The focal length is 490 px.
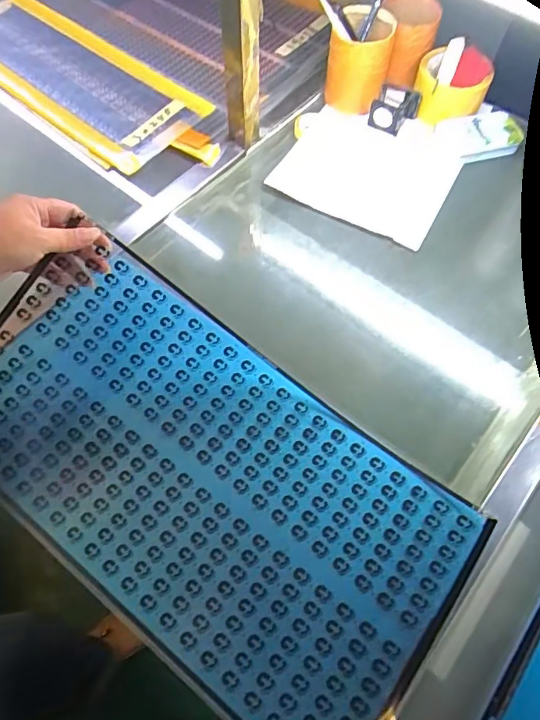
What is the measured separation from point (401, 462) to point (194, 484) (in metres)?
0.20

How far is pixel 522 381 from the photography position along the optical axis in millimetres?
521

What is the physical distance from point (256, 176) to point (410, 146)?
22.4cm

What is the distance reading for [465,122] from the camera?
0.67 metres

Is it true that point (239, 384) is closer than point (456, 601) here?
No

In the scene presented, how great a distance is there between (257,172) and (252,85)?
0.10m

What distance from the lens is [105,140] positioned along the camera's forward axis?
68.1 centimetres

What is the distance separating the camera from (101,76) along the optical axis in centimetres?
73.2

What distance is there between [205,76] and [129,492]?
0.67 meters

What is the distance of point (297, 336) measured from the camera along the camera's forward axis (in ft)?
1.84

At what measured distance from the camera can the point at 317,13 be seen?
0.79 m

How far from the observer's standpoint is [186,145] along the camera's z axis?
2.188 ft

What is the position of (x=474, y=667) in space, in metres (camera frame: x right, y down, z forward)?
(0.167, 0.250, 0.400)

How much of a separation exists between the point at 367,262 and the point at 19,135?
3.513ft

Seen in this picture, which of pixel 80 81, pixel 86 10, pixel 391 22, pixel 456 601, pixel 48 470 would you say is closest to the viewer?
pixel 456 601

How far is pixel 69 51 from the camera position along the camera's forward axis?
759 millimetres

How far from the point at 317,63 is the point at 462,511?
2.186ft

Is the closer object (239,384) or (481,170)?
(239,384)

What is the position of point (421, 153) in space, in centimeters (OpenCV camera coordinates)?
(21.1, -28.7, 68.4)

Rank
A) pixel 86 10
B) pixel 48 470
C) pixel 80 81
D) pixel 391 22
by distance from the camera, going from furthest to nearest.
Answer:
1. pixel 86 10
2. pixel 80 81
3. pixel 391 22
4. pixel 48 470

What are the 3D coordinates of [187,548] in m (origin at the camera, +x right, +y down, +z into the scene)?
(-0.074, 0.169, 0.439)

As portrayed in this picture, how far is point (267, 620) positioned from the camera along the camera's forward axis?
0.41 meters
